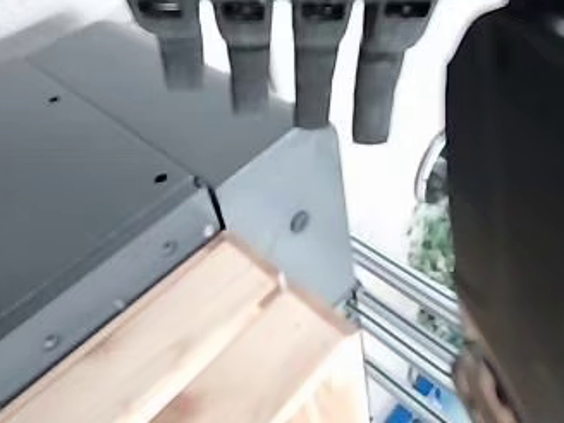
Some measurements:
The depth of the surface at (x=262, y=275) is 36.8 cm.
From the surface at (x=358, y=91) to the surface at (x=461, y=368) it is 7.1 cm.
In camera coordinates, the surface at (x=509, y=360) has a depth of 7.8 cm.
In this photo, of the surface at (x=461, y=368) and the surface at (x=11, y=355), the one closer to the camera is the surface at (x=461, y=368).
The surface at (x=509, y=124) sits 6.1 cm from the camera.
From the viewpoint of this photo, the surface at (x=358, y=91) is 13.3 cm away.
